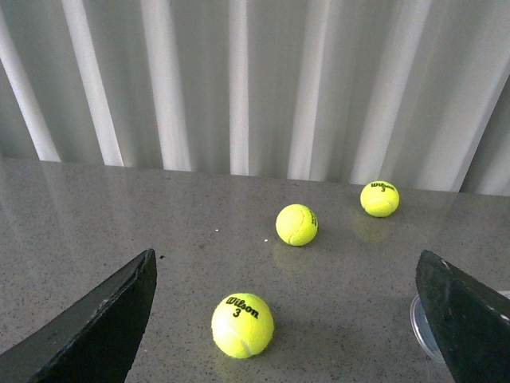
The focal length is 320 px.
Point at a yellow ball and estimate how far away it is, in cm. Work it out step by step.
Pixel: (241, 323)
Edge pixels: (237, 294), (247, 357)
Size in the image = √((247 - 237)² + (357 - 294)²) = 64 px
True size ≈ 6.4 cm
Distance = focal length × true size / size in the image = 320 × 6.4 / 64 = 32.0 cm
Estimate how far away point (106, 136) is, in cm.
70.8
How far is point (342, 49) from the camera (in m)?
0.573
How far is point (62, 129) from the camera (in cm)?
74.3
